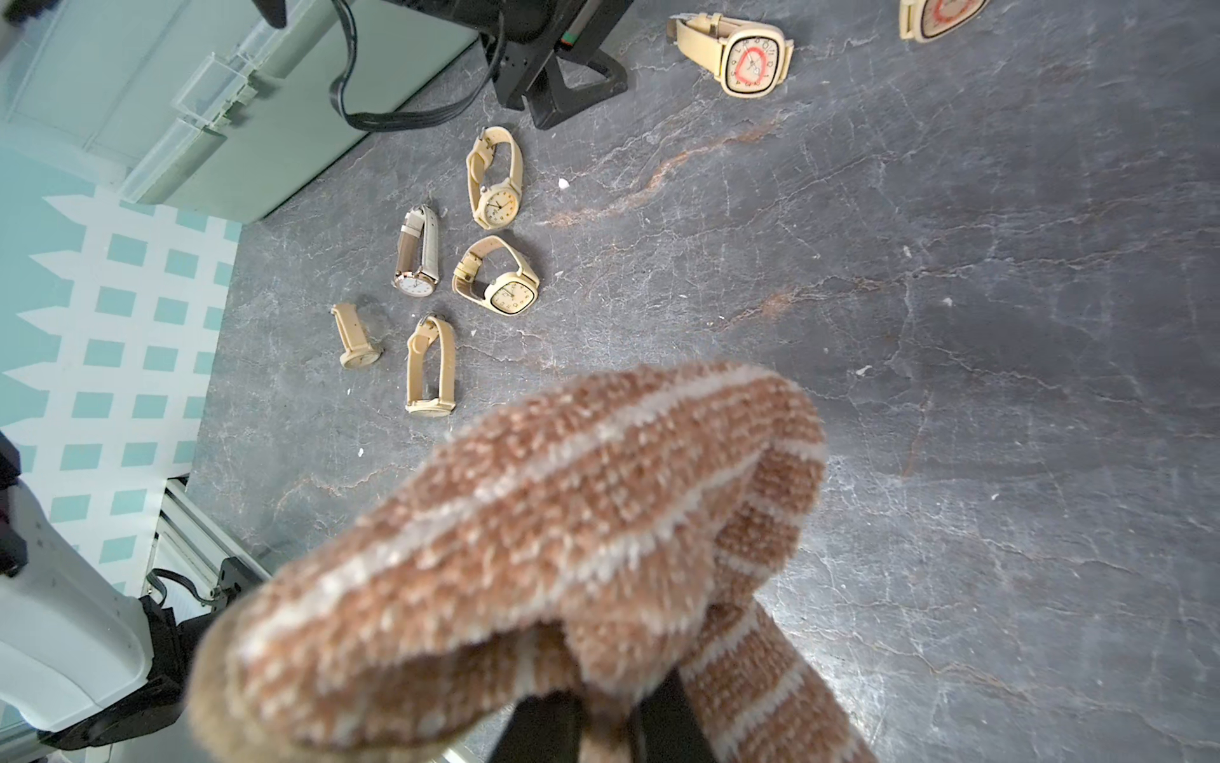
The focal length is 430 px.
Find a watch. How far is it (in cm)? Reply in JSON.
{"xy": [743, 51], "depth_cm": 24.5}
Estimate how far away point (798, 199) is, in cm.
24.7
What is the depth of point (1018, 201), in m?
0.201
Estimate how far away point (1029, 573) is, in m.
0.187
